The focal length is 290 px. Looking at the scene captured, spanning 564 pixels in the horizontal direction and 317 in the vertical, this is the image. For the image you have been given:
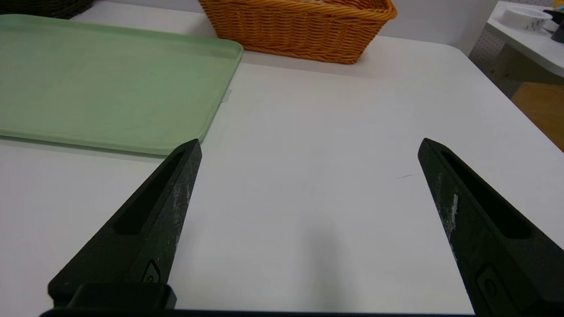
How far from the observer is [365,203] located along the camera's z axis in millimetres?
242

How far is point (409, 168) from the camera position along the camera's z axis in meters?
0.280

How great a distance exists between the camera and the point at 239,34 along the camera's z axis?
43.4 cm

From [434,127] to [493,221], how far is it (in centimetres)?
28.9

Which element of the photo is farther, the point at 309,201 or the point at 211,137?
the point at 211,137

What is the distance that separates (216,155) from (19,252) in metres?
0.151

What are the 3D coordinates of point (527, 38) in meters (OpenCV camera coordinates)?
(0.560, -0.281, 0.653)

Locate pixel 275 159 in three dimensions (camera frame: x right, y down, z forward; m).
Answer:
(-0.008, -0.001, 0.272)

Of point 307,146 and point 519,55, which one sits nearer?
point 307,146

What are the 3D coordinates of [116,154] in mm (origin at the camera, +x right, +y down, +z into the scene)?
(-151, -5, 255)

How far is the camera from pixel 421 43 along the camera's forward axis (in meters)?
0.553

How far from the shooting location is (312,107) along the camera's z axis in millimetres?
345

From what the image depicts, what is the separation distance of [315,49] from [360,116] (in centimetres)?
15.6

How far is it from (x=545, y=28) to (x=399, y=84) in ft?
1.883

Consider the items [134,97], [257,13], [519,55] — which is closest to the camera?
[134,97]

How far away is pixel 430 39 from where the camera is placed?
22.48 inches

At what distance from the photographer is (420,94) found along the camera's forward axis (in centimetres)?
39.7

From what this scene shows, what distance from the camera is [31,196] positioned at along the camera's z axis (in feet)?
0.706

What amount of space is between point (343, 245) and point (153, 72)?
316 mm

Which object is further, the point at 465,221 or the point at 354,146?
the point at 354,146

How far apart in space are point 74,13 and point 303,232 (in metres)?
0.563

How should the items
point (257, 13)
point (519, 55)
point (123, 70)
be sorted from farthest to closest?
point (519, 55) → point (257, 13) → point (123, 70)

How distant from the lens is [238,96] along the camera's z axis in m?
0.347
